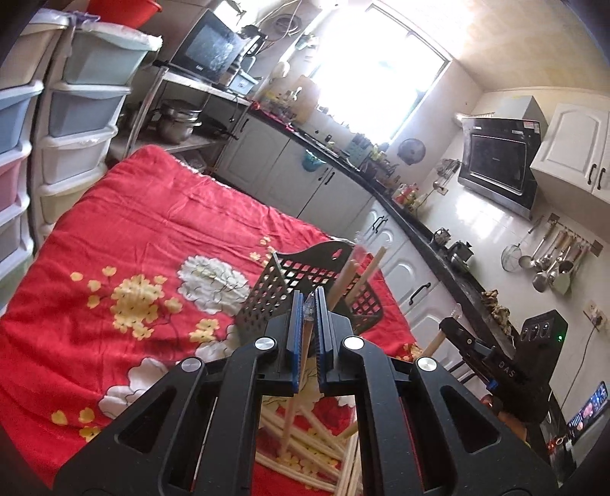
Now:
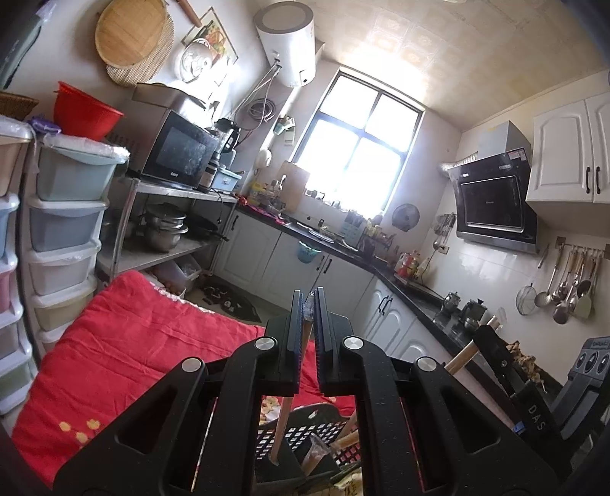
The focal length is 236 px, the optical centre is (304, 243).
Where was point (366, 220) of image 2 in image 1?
[373, 145]
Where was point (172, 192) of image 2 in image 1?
[194, 84]
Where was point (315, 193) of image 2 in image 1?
[326, 109]
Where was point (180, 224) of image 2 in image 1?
[195, 117]
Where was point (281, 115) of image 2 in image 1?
[305, 33]
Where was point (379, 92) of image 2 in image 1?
[409, 31]
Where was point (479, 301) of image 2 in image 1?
[467, 245]
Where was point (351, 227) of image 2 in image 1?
[357, 148]
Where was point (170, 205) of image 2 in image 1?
[184, 102]
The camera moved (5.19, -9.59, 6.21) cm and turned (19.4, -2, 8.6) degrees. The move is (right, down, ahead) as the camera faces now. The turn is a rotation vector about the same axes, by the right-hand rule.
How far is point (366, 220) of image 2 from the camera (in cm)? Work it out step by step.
Same point in image 1: (373, 145)
Lens distortion: too large to triangulate
Estimated depth ≈ 235.5 cm
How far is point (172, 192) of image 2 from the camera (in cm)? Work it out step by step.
Same point in image 1: (194, 84)
Lens distortion: too large to triangulate
Estimated depth ≈ 87.9 cm
